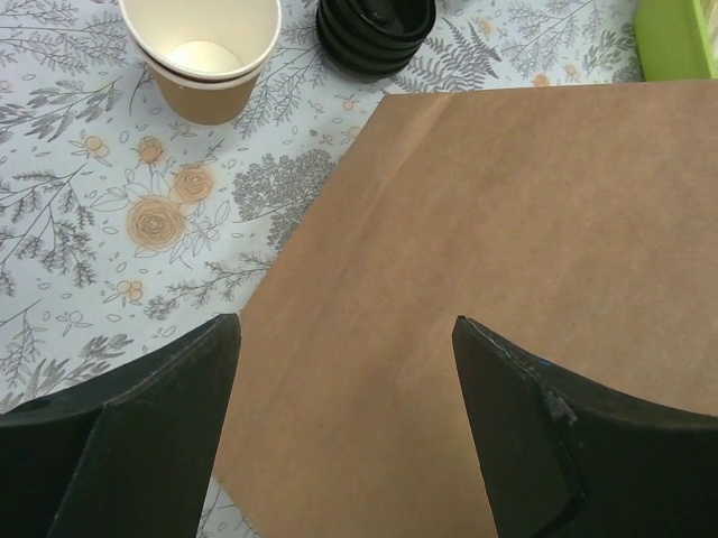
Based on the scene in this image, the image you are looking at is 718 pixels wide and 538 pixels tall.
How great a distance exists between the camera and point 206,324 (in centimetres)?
13.2

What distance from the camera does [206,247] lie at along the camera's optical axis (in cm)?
33.4

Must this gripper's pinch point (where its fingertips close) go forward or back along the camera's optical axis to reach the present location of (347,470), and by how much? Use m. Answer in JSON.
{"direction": "forward", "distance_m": 0.031}

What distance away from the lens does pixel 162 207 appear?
12.88 inches

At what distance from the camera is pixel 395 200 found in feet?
0.823

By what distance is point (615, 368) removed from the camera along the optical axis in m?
0.147

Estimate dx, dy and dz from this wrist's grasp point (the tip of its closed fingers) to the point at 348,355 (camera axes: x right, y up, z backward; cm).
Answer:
(0.0, -2.2, -6.2)

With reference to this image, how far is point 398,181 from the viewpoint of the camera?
259 millimetres

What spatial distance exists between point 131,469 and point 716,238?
18.9 cm

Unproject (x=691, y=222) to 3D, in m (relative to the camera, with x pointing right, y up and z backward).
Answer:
(0.125, 0.019, -0.159)

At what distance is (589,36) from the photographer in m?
0.468

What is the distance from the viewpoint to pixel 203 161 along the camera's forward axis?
339mm

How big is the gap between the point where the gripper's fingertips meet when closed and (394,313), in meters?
0.063

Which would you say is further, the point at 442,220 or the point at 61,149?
the point at 61,149

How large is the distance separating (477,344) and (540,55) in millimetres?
433

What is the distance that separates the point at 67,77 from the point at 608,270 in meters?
0.367

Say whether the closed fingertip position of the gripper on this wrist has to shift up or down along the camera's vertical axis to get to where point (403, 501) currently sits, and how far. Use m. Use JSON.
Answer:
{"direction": "down", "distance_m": 0.066}

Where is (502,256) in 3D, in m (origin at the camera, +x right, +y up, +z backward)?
(0.067, 0.007, -0.193)

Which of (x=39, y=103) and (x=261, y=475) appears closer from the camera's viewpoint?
(x=261, y=475)

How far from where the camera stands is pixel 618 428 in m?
0.059

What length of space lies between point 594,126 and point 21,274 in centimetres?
35.7

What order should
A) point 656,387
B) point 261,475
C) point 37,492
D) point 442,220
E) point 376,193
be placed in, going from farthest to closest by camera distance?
point 376,193 → point 442,220 → point 261,475 → point 656,387 → point 37,492

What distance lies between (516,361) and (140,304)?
288 millimetres

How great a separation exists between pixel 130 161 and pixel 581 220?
0.301 metres

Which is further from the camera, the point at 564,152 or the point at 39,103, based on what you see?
the point at 39,103

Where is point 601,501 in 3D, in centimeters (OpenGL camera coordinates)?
(3.7, -3.4, -6.4)

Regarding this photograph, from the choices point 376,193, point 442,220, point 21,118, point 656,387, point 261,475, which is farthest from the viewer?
point 21,118
